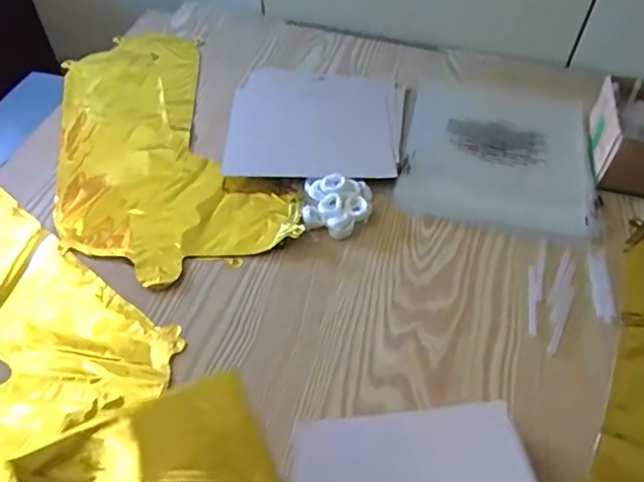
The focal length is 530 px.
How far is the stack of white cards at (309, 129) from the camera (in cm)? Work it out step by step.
Edge pixels: (229, 121), (395, 124)
Physical span: about 20.0 cm
Span in pixels = sqrt((395 - 229)^2 + (124 - 121)^2) = 166 px
Depth = focal length * physical span / span in pixels = 530 * 20.0 / 166 = 63.9 cm
